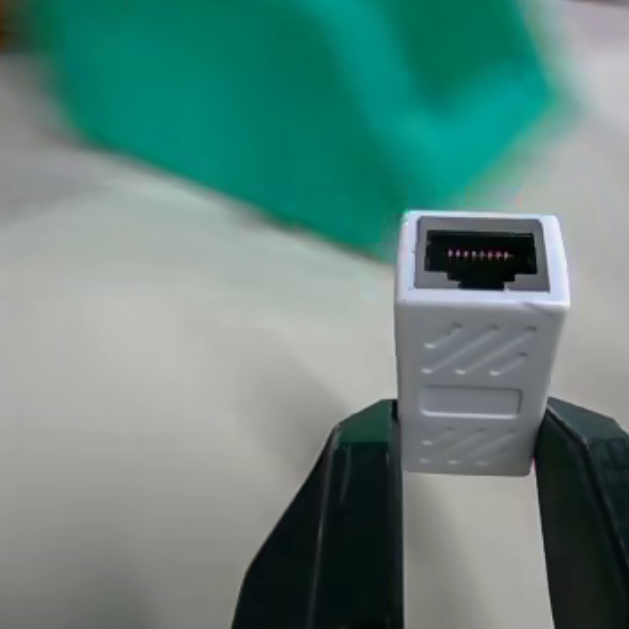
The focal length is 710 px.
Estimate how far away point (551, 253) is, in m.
0.090
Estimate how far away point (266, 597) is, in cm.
6.4
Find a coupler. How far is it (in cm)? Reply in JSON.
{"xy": [481, 343], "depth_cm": 8.9}
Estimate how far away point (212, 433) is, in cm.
15.4
